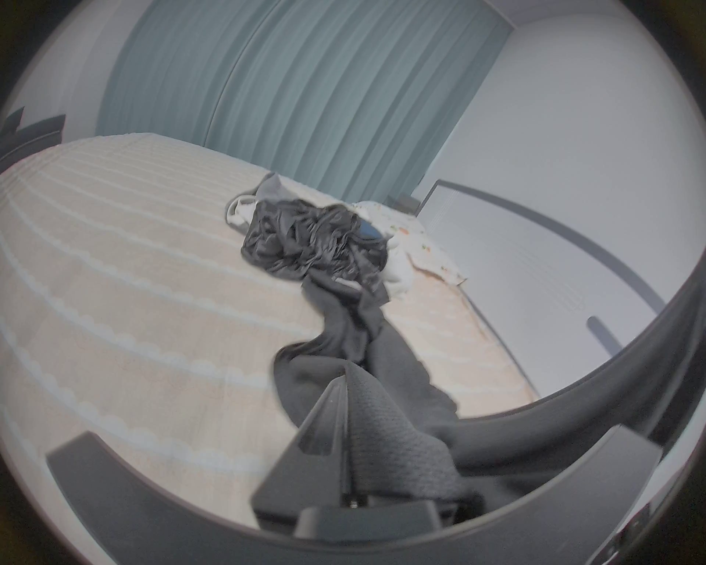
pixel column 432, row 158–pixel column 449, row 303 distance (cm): 135.1
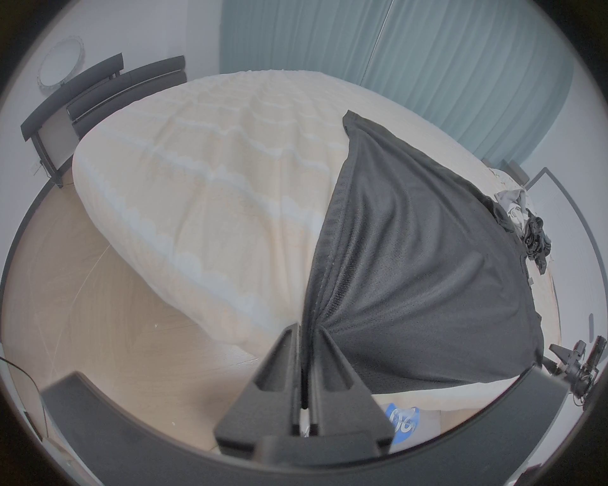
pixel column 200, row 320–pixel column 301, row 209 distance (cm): 11.9
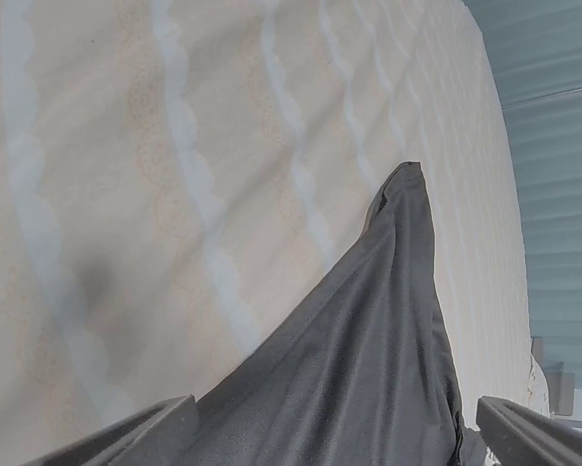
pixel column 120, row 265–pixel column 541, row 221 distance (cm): 170.2
